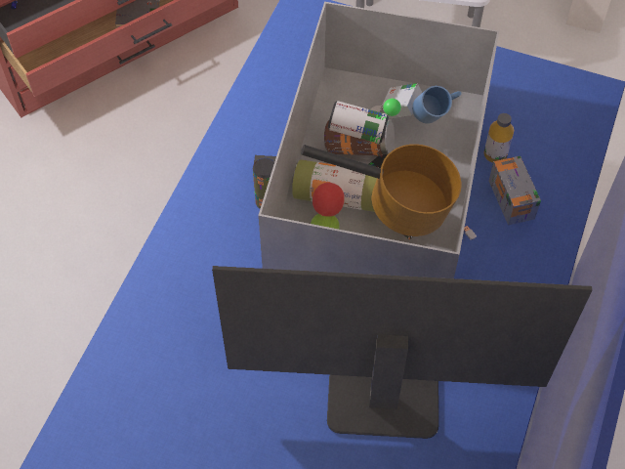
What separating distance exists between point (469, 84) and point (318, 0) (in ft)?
1.559

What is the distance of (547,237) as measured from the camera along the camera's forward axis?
7.354 feet

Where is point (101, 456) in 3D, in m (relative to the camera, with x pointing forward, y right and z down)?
(1.970, -0.409, 0.430)

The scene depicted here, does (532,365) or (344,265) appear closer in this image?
(532,365)

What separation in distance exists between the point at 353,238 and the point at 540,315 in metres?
0.439

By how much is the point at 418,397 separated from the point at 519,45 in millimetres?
2031

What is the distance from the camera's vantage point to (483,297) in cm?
167.0

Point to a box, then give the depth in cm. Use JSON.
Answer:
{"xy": [514, 191], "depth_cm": 221.7}

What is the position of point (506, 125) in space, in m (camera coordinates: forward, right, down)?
(2.253, 0.429, -0.241)

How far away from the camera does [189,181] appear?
2.321 metres

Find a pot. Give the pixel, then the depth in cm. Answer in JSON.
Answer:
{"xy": [409, 184], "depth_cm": 218.1}

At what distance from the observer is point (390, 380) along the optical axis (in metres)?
1.902

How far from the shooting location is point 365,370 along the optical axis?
1934mm

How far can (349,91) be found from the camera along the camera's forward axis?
2.461 m

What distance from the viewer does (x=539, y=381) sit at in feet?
6.325

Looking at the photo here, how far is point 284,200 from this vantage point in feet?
7.479

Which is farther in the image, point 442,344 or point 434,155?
point 434,155

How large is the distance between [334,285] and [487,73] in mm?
937

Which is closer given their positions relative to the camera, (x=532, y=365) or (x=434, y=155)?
(x=532, y=365)
